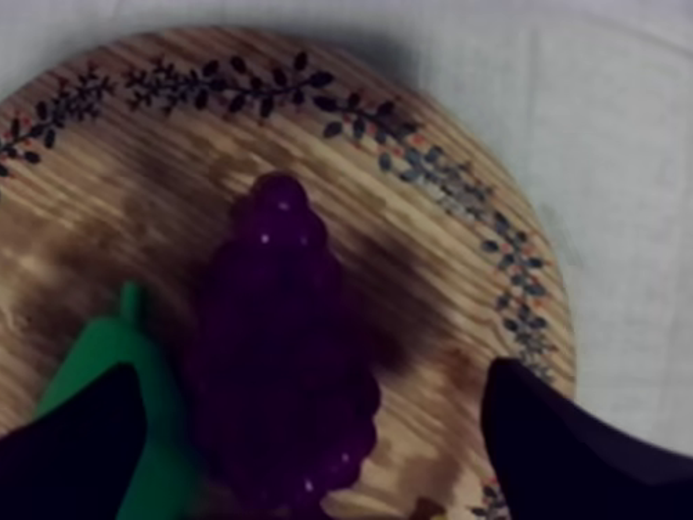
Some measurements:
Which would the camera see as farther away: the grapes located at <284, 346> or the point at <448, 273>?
the point at <448, 273>
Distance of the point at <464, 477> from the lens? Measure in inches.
approximately 8.3 in
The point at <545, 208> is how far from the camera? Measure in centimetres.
approximately 21.1 cm
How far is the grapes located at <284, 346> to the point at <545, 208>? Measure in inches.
approximately 4.9 in
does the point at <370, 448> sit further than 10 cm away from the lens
yep
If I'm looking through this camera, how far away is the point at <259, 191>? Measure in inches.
approximately 7.0 in
